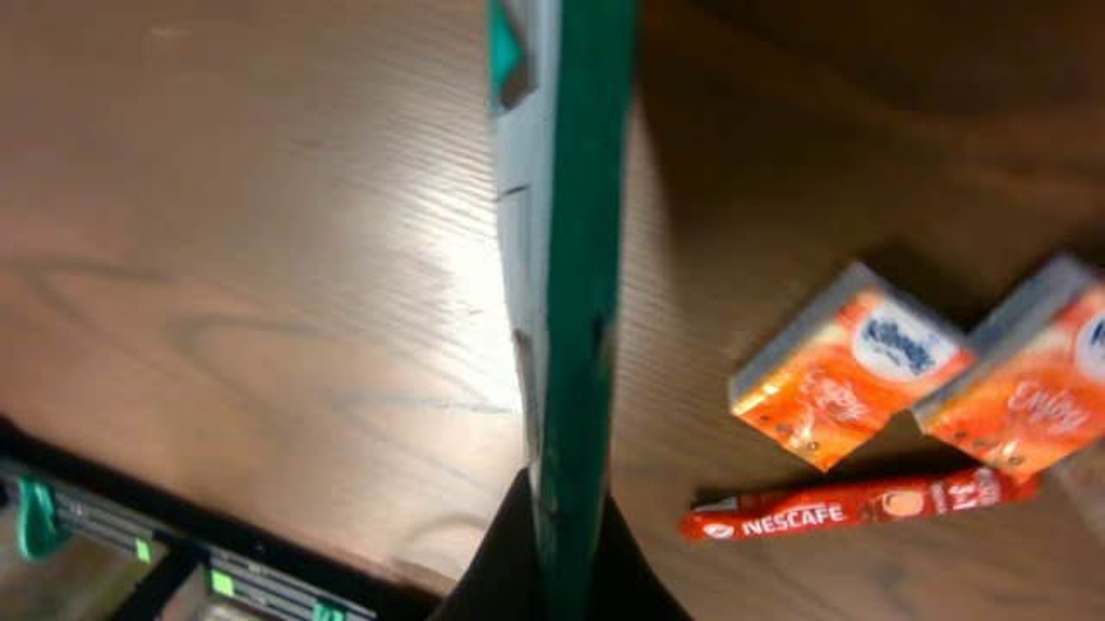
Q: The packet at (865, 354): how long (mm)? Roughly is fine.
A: 73 mm
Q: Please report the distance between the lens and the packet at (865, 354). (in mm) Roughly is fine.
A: 197 mm
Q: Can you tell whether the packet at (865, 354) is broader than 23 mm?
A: yes
